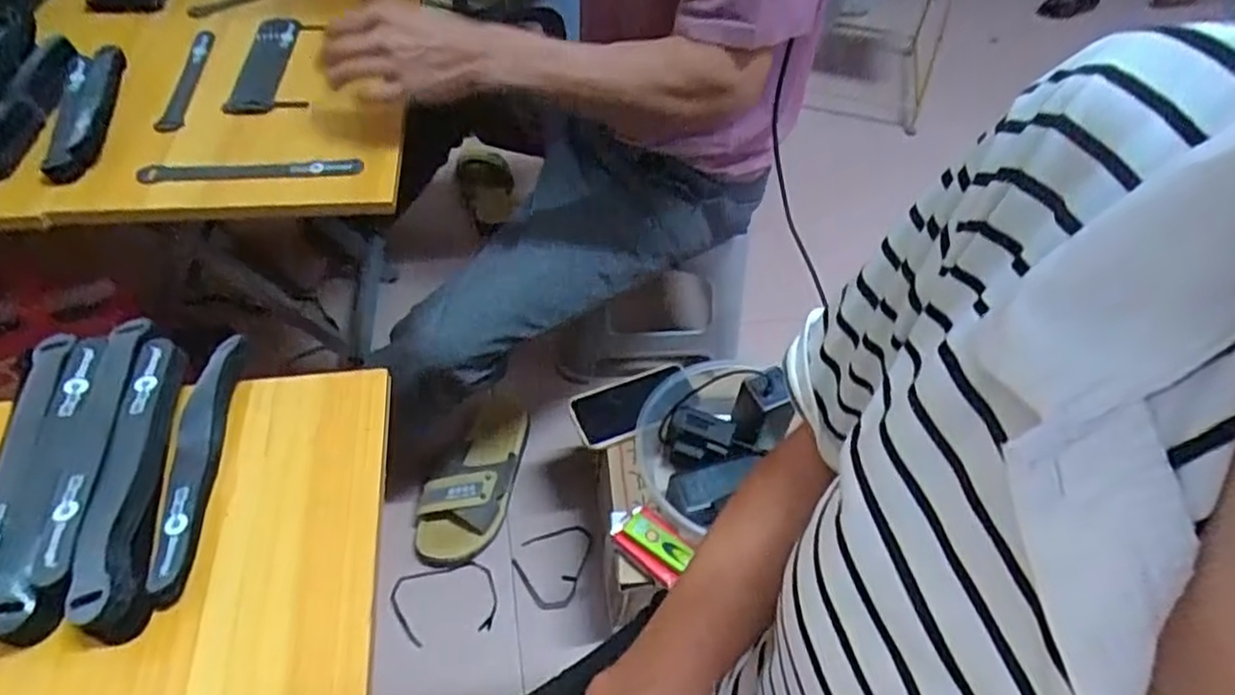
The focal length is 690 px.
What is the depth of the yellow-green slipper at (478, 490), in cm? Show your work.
Opposite edges: (495, 394), (444, 566)
Actual size across the view ≈ 25.1 cm
Apparent size = √((495 − 444)² + (566 − 394)²) = 179 px
Distance from the camera = focal length × actual size / apparent size = 690 × 25.1 / 179 = 96.8 cm
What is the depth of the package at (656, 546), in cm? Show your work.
Opposite edges: (614, 516), (678, 578)
Actual size across the view ≈ 9.8 cm
Apparent size = √((678 − 614)² + (578 − 516)²) = 89 px
Distance from the camera = focal length × actual size / apparent size = 690 × 9.8 / 89 = 76.0 cm
